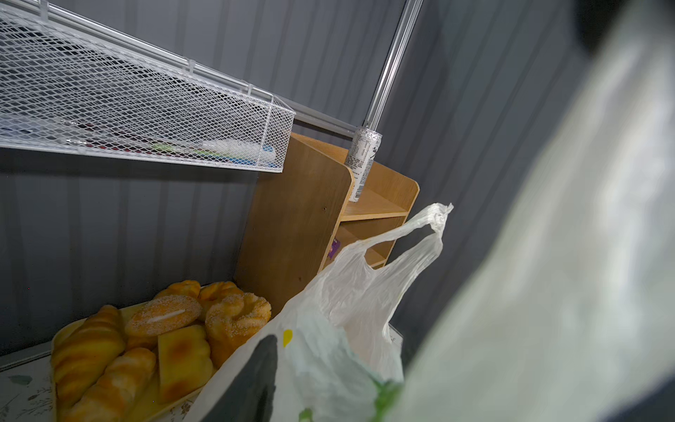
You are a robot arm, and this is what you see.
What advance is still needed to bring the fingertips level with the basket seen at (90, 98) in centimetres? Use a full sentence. The forward distance from the fingertips along the gripper's axis to the basket seen at (90, 98) is 21.6 cm.
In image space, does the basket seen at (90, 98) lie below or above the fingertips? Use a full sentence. The basket seen at (90, 98) appears above the fingertips in the photo.
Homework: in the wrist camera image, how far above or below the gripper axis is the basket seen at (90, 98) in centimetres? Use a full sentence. For the arm to point straight at the basket seen at (90, 98), its up/down shift in the gripper's own frame is 7.5 cm up.
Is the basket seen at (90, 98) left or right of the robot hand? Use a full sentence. The basket seen at (90, 98) lies to the gripper's left.
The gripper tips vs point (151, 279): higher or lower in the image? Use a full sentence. The gripper tips are lower in the image.
